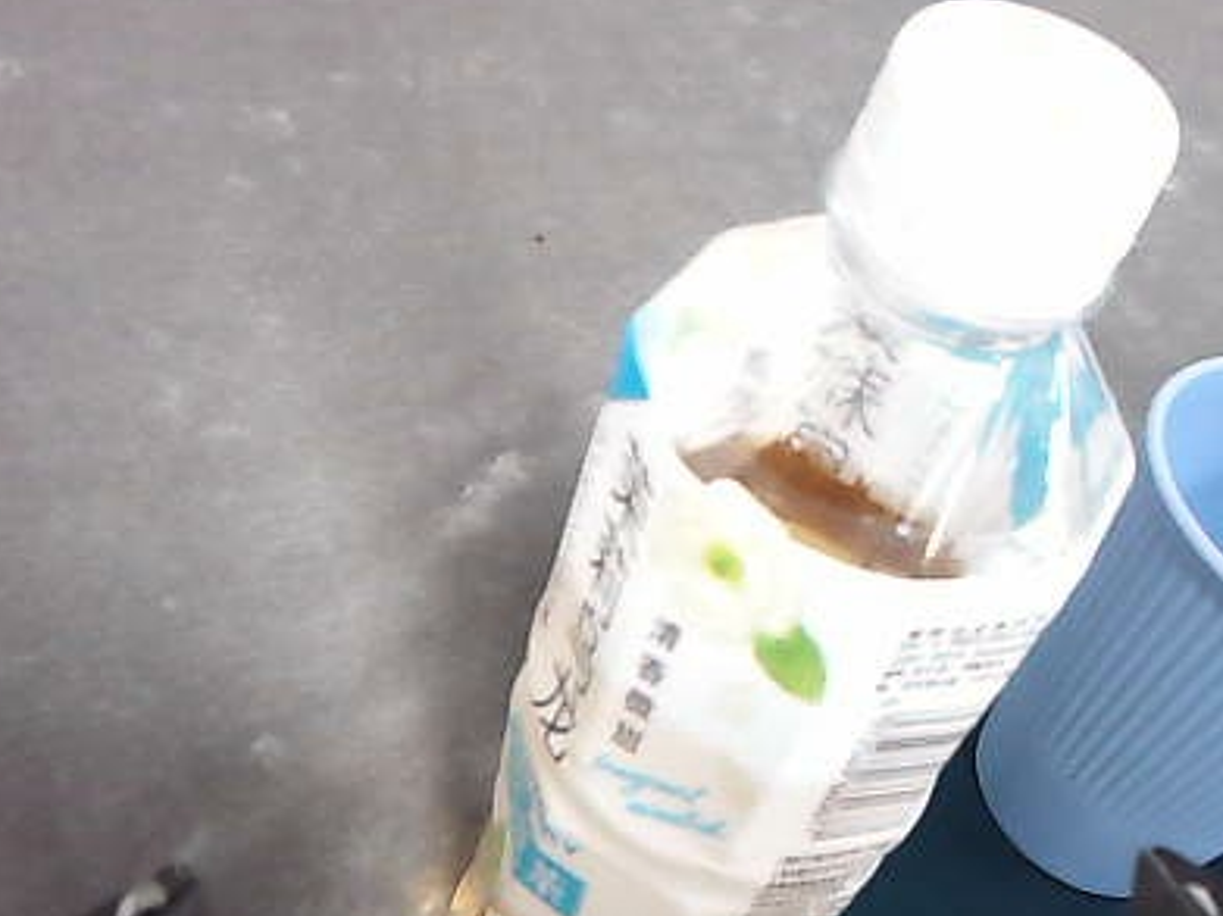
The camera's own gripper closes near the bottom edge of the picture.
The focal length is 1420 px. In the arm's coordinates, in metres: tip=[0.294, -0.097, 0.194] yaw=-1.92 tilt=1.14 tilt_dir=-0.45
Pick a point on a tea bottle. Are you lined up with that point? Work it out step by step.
Tea bottle: pixel (777, 651)
Where the gripper would land if lowered vertically: below the picture
Offset right in the picture ≈ 0.013 m
Offset up in the picture ≈ 0.041 m
Picture right, in the arm's axes = (cos(yaw), sin(yaw)) = (cos(-1.92), sin(-1.92)) = (-0.342, -0.940)
Picture up, in the arm's axes = (-sin(yaw), cos(yaw)) = (0.940, -0.342)
Move = offset right × picture right + offset up × picture up = 0.013 × (-0.342, -0.940) + 0.041 × (0.940, -0.342) = (0.034, -0.026) m
Target = tip + move = (0.294, -0.097) + (0.034, -0.026) = (0.328, -0.123) m
Distance to move = √(0.034² + (-0.026)²) = 0.043 m
Lined up (within 0.02 m)? 0.043 ≥ 0.02, so no
